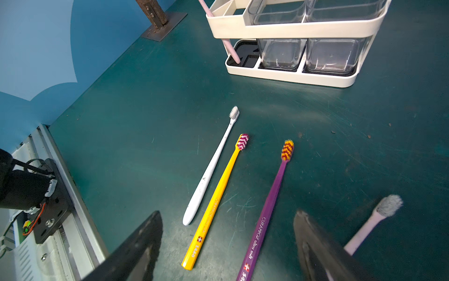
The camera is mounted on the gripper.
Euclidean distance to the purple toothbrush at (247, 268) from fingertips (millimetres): 120
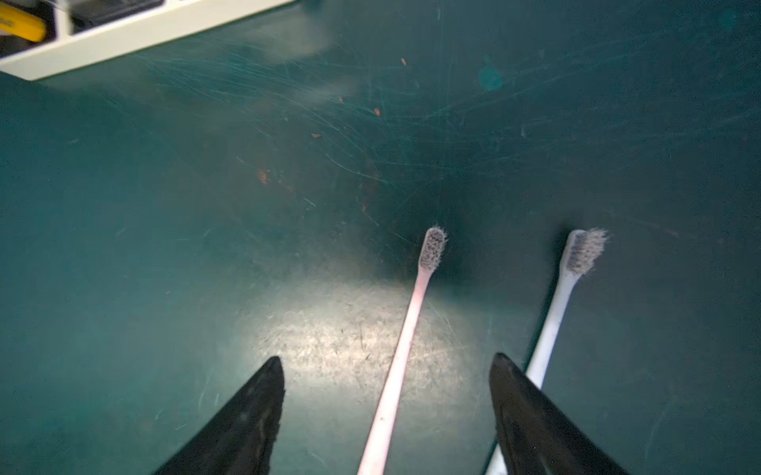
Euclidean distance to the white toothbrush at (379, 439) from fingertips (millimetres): 93
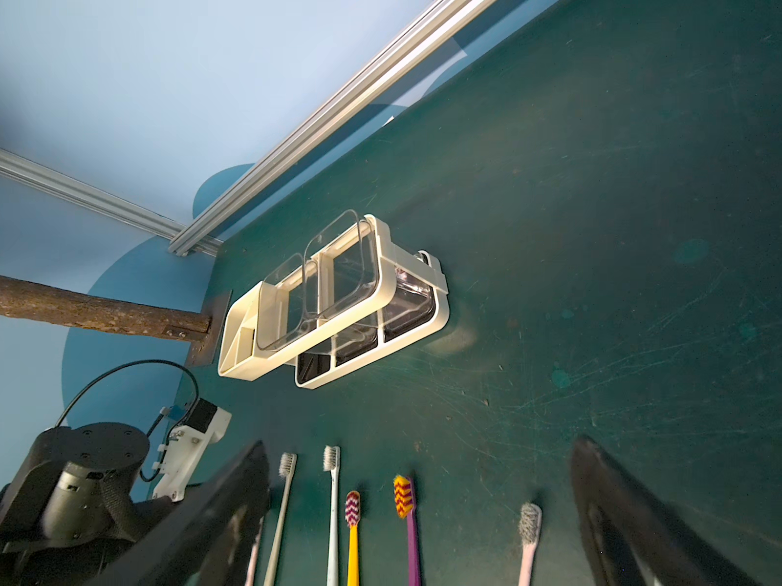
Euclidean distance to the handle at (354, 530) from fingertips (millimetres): 278
